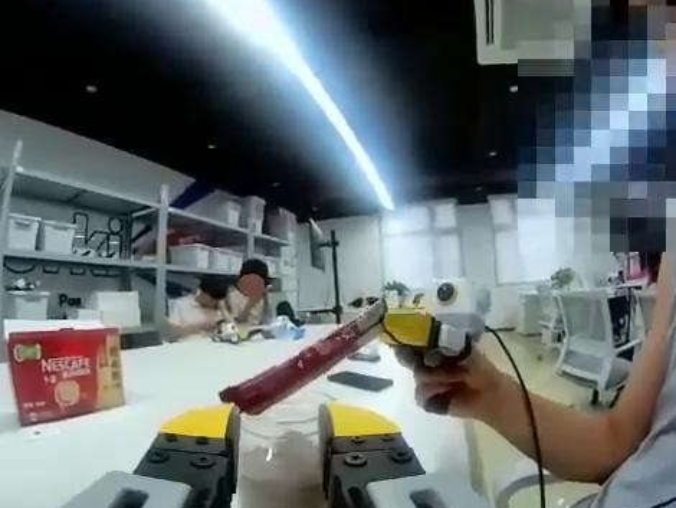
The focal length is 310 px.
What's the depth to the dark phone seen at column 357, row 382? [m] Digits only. 0.71
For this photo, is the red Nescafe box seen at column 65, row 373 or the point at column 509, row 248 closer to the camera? red Nescafe box seen at column 65, row 373
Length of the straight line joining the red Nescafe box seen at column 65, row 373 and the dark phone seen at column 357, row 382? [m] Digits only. 0.65
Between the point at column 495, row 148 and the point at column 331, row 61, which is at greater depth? point at column 495, row 148
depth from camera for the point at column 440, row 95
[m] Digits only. 2.44
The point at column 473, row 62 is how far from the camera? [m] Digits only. 1.91
